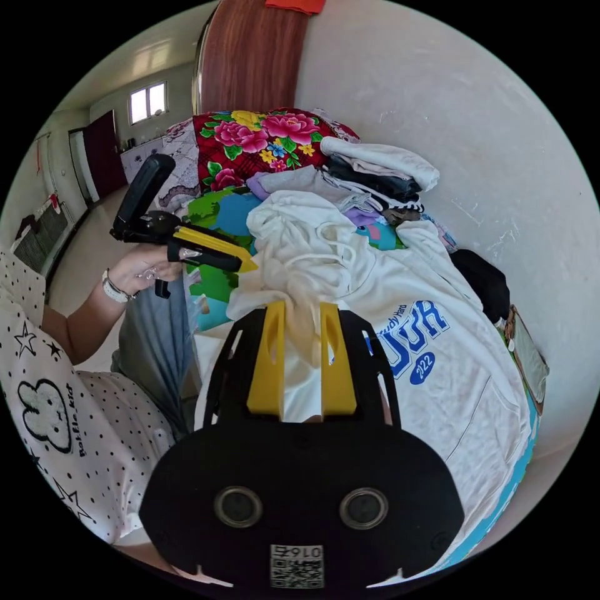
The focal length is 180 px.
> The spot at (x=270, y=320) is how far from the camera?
9.7cm.
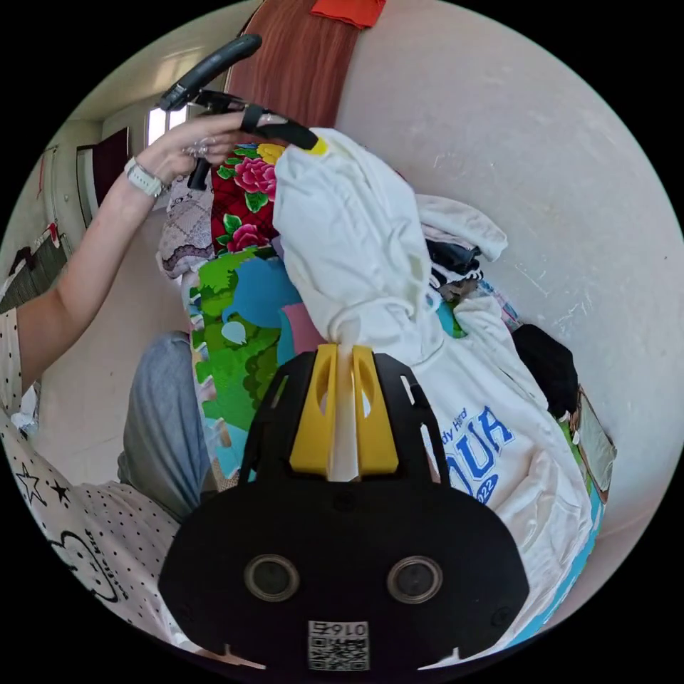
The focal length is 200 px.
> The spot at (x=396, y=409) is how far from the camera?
7.7cm.
